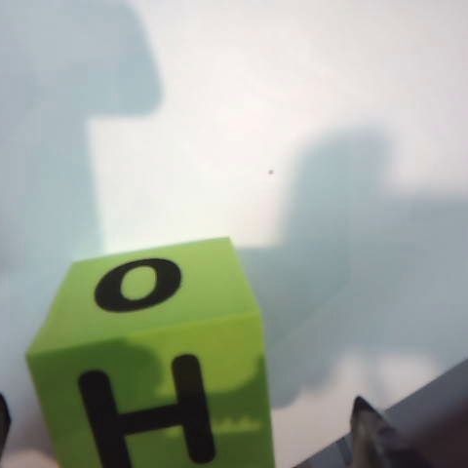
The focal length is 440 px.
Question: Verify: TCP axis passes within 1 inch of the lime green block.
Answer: yes

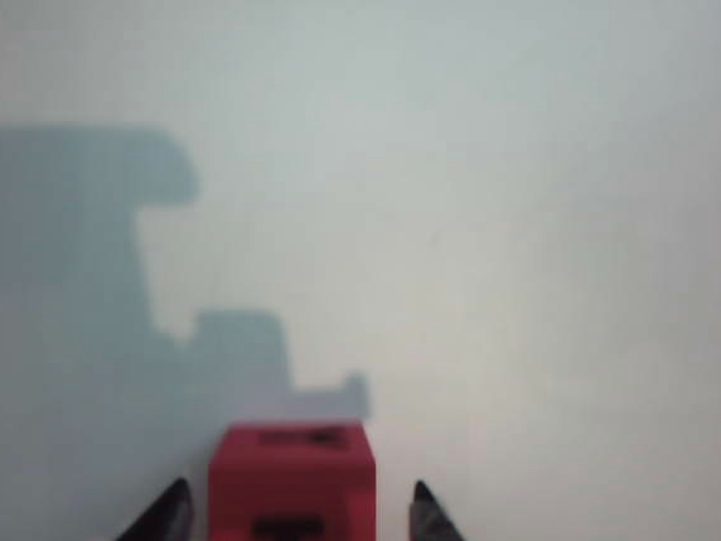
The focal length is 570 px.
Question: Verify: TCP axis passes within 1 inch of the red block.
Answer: no

